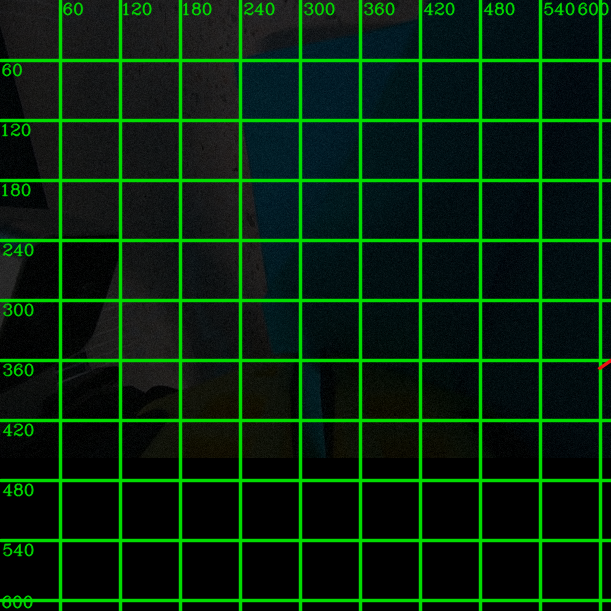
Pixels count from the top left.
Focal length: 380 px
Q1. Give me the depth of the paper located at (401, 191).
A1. About 6.7 centimetres from the camera.

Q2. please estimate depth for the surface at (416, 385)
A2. 7.1 centimetres or so.

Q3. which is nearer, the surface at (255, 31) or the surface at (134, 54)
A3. The surface at (255, 31).

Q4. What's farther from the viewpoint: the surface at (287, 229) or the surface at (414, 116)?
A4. The surface at (287, 229), it's more distant.

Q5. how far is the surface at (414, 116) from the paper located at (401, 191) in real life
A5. Best guess: 1.3 centimetres.

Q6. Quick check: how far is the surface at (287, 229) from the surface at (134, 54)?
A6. Just about 11.5 centimetres.

